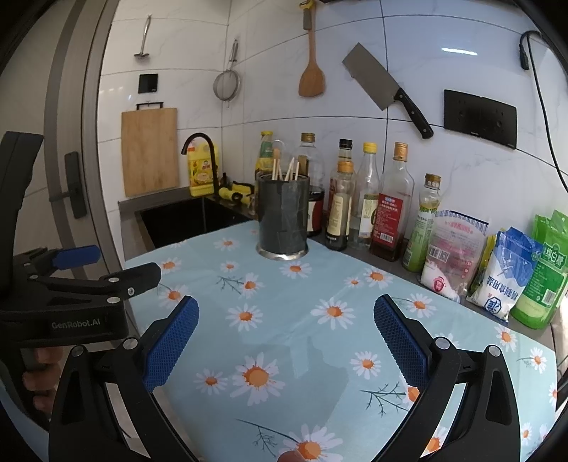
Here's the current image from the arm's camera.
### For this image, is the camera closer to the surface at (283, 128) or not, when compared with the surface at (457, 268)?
nope

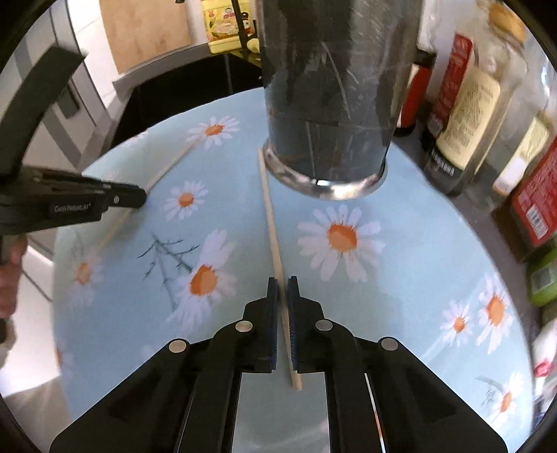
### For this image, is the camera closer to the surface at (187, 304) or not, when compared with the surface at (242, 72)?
yep

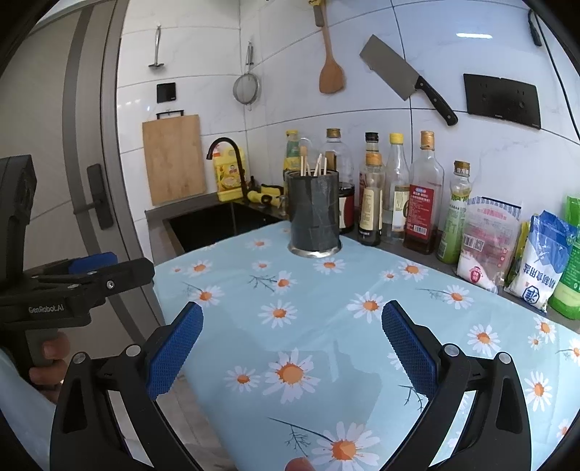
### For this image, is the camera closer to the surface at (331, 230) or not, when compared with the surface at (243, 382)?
nope

